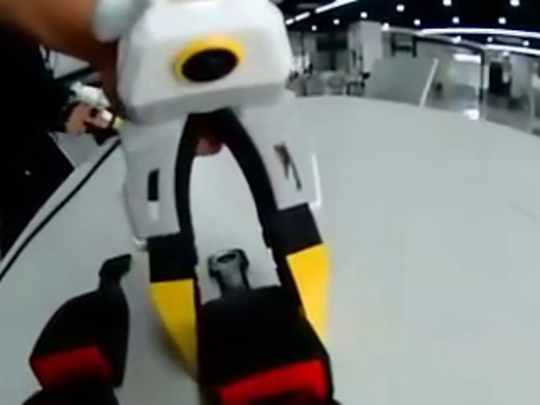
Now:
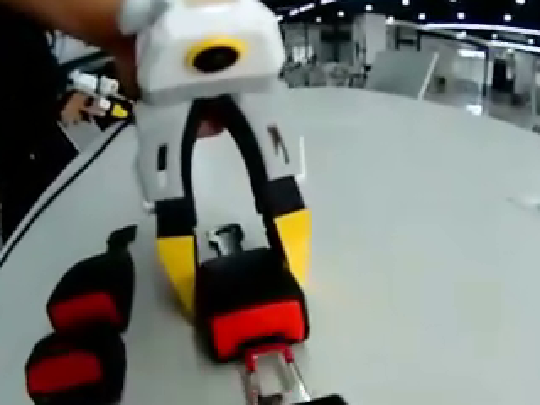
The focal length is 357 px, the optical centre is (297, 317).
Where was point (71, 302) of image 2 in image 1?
[57, 357]
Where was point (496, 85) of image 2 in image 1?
[493, 88]
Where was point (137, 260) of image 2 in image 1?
[131, 300]
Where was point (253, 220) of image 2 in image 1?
[261, 252]
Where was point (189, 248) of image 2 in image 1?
[189, 293]
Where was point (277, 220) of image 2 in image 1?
[290, 257]
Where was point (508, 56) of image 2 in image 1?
[504, 59]
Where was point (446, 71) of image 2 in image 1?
[443, 76]
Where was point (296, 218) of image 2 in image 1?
[311, 255]
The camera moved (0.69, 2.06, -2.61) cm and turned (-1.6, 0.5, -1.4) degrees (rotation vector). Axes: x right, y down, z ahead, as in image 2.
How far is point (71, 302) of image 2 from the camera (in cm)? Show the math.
Same point in image 1: (57, 357)
Lens distortion: too large to triangulate
Estimated depth ~ 17.4 cm
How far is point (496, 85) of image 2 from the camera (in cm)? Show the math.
Same point in image 1: (493, 88)
Lens distortion: too large to triangulate
Estimated depth ~ 402.8 cm
